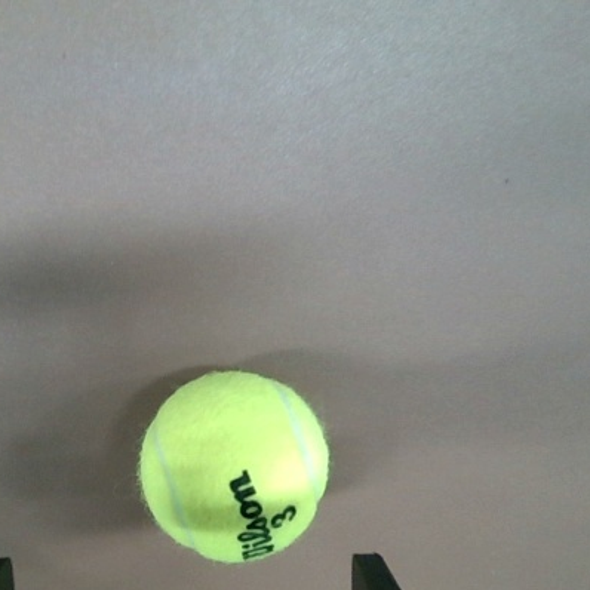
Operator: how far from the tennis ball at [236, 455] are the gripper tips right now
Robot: 3.6cm
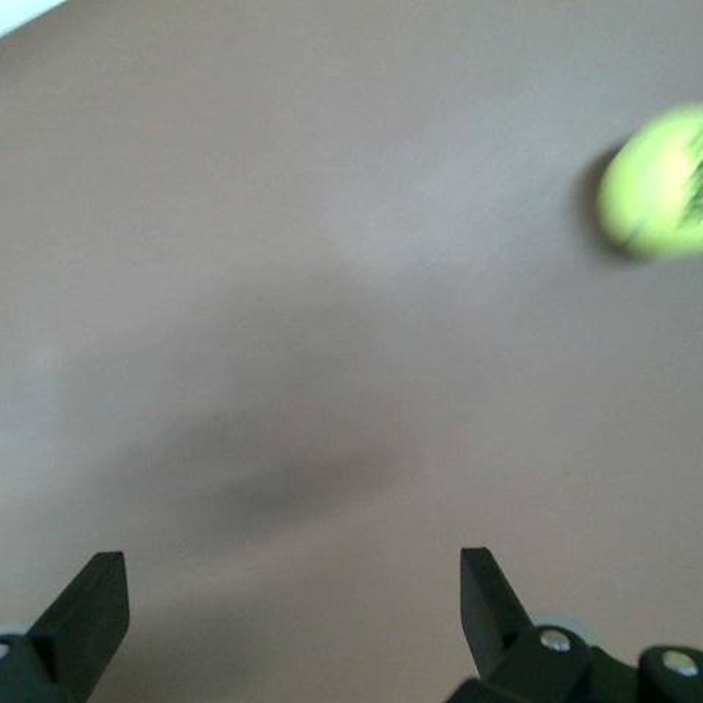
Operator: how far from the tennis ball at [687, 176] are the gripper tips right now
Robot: 24.9cm
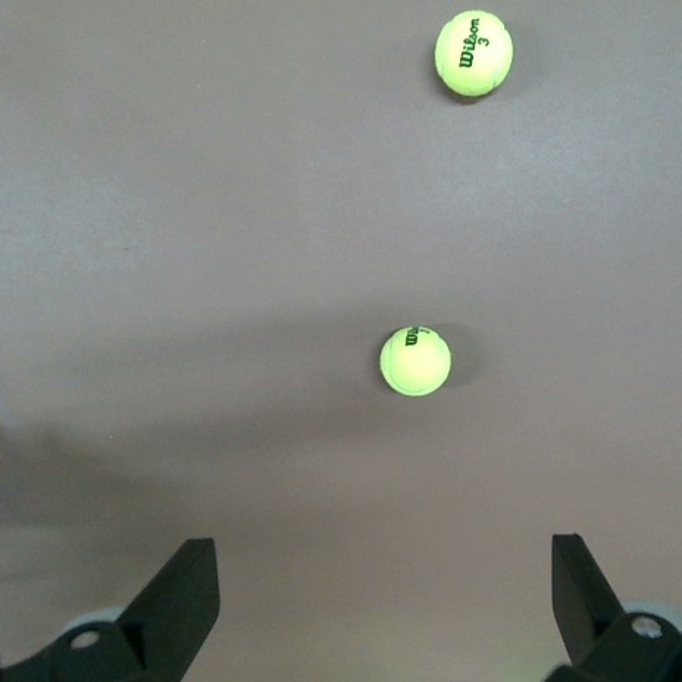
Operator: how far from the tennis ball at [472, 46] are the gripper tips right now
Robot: 44.0cm
